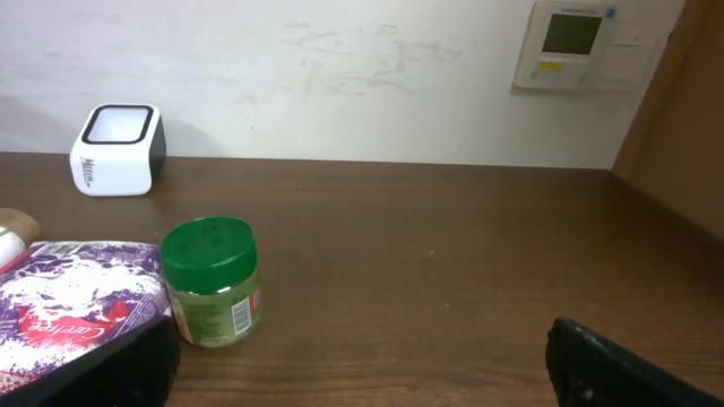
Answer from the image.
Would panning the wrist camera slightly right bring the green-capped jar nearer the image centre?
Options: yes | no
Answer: no
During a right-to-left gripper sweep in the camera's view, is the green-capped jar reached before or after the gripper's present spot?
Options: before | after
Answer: after
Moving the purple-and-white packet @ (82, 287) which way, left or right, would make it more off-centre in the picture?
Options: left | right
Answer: left
